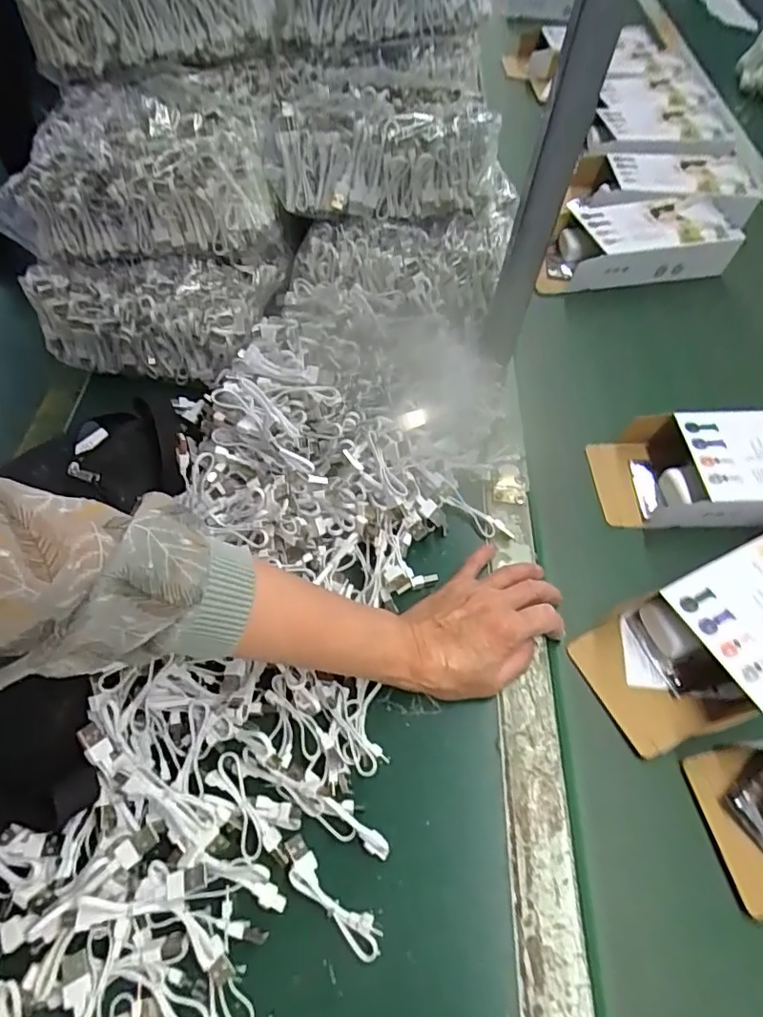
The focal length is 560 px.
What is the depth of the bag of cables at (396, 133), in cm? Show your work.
Edge pixels: (265, 142), (497, 145)
Physical size ≈ 24.0 cm
Apparent size = √((497 − 265)² + (145 − 142)²) = 232 px
Depth = focal length × physical size / apparent size = 560 × 24.0 / 232 = 57.9 cm
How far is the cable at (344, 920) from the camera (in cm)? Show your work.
Edge pixels: (282, 847), (380, 953)
Physical size ≈ 8.7 cm
Apparent size = √((380 − 282)² + (953 − 847)²) = 144 px
Depth = focal length × physical size / apparent size = 560 × 8.7 / 144 = 33.8 cm
